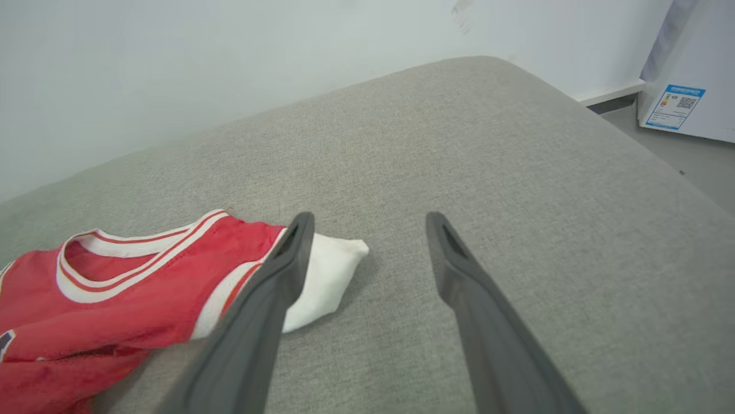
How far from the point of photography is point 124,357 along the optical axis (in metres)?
0.166

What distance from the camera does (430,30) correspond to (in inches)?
21.11

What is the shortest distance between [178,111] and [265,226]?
0.477 meters

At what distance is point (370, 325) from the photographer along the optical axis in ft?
0.568

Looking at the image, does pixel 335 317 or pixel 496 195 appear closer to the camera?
pixel 335 317

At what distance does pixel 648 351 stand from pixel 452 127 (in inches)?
8.82

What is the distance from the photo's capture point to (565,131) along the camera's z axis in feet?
0.847

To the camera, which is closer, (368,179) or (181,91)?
(368,179)

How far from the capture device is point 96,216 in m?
0.298

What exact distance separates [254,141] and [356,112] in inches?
5.11

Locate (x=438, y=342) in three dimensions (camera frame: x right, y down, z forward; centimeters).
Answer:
(4.2, 8.1, 16.2)

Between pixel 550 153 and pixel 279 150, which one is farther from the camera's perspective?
pixel 279 150

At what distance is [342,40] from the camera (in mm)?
520

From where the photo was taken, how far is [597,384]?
13.4 cm

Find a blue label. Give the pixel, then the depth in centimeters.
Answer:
(673, 106), 58.7 centimeters

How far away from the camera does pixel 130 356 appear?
0.553 ft

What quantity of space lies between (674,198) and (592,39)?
62.2 cm

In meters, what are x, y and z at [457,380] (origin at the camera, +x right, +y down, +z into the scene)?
(0.050, 0.096, 0.150)
